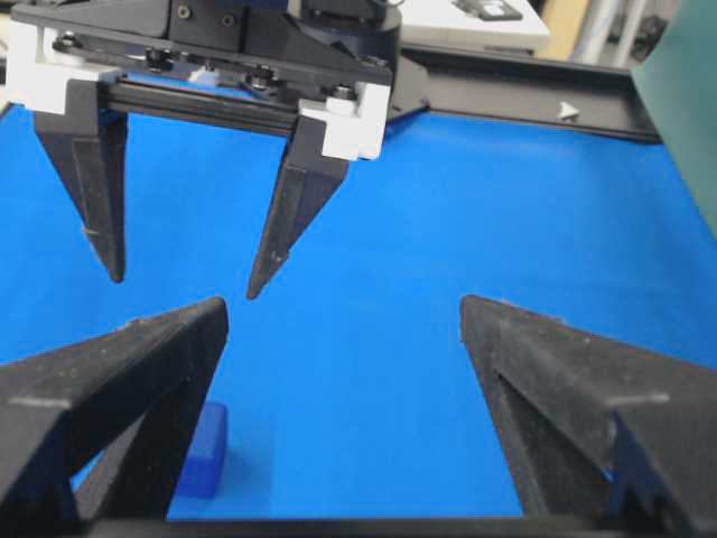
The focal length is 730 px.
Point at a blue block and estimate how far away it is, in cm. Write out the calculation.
Location: (199, 476)
Opposite edges: (193, 497), (224, 406)
Apparent size = √((224 − 193)² + (497 − 406)²) = 96 px
Physical size ≈ 5.2 cm
Depth = focal length × physical size / apparent size = 730 × 5.2 / 96 = 39.5 cm
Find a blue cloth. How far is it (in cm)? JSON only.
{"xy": [347, 383], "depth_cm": 48.4}
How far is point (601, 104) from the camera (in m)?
0.834
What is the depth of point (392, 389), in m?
0.486
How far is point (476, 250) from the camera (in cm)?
60.8
